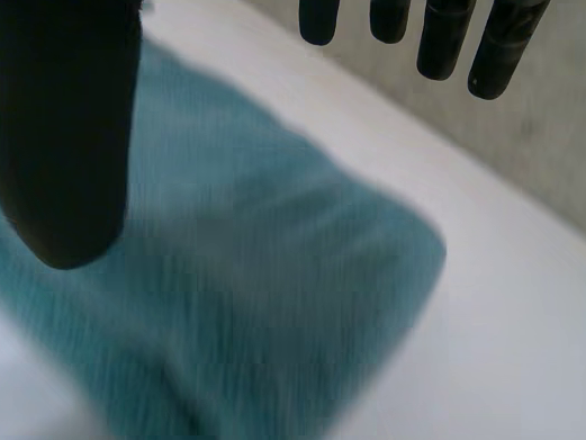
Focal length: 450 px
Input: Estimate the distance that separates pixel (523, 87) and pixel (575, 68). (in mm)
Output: 59 mm
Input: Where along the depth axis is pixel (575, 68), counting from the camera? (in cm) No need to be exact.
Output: 51 cm
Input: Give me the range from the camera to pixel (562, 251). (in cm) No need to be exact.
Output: 51 cm
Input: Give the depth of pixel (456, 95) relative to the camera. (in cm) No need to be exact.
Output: 59 cm
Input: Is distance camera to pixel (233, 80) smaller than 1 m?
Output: yep
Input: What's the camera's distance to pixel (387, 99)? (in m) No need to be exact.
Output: 0.64 m
